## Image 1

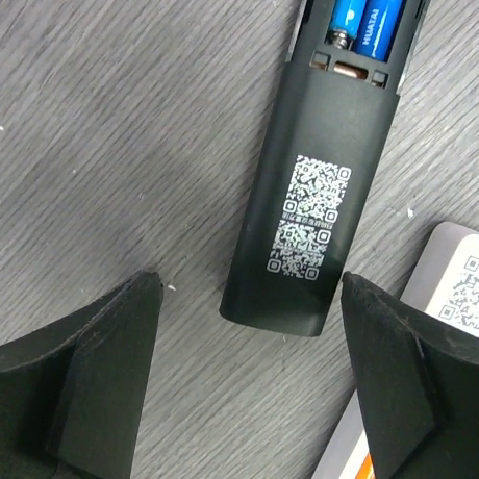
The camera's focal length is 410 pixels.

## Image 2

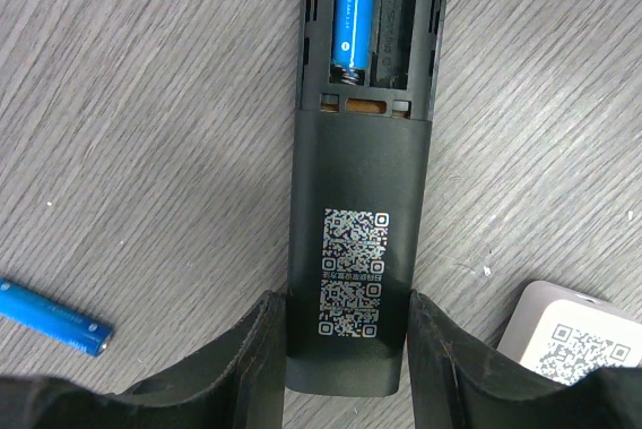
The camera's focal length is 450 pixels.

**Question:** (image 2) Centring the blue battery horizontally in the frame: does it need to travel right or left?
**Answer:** right

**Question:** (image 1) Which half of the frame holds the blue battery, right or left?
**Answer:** right

